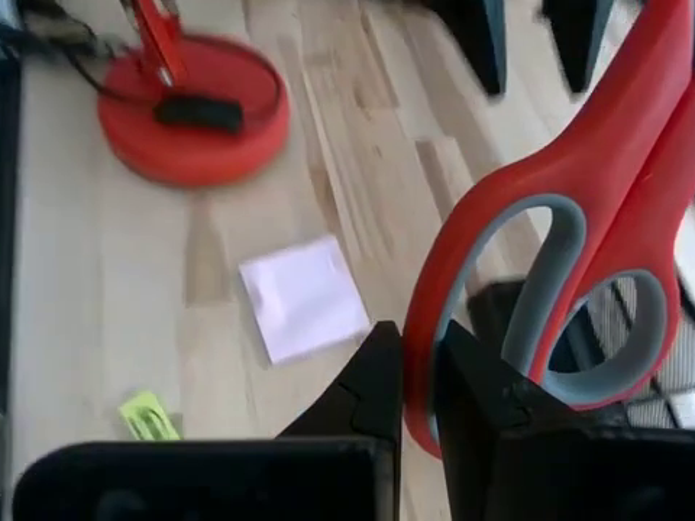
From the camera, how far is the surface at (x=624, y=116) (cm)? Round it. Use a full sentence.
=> The surface at (x=624, y=116) has a depth from the camera of 9 centimetres.
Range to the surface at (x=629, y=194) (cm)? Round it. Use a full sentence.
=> Relative to the camera, the surface at (x=629, y=194) sits at a depth of 10 centimetres.
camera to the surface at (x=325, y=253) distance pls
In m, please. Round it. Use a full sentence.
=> The estimated depth of the surface at (x=325, y=253) from the camera is 0.36 metres.
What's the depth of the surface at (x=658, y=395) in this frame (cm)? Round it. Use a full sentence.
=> In camera coordinates, the surface at (x=658, y=395) has a depth of 37 centimetres.
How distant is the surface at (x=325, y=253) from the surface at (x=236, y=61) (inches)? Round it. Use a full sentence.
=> The Euclidean distance from the surface at (x=236, y=61) to the surface at (x=325, y=253) measures 7 inches.
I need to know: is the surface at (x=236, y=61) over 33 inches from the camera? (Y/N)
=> N.
